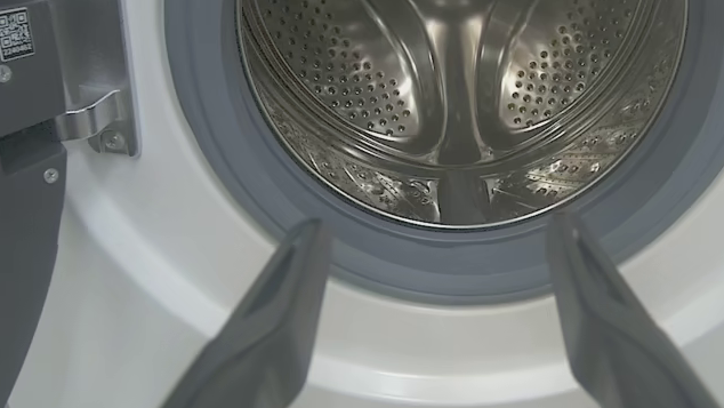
<question>What's the 3D distance the spot at pixel (65, 279) to the spot at pixel (75, 359)? A rough figure will do.</question>
<answer>They're about 7 centimeters apart.</answer>
<question>Estimate how far from the lens the spot at pixel (241, 191) is. A rough figure will do.</question>
<answer>I'd say 36 centimeters.</answer>
<question>Which is further off, the spot at pixel (75, 359) or the spot at pixel (633, 328)?</question>
<answer>The spot at pixel (75, 359) sits farther back.</answer>
<question>Does the spot at pixel (65, 279) lie farther from the camera than the spot at pixel (131, 10)?</question>
<answer>Yes</answer>
<question>Relative to the camera, is the spot at pixel (161, 134) nearer than the spot at pixel (581, 47)?</question>
<answer>Yes</answer>
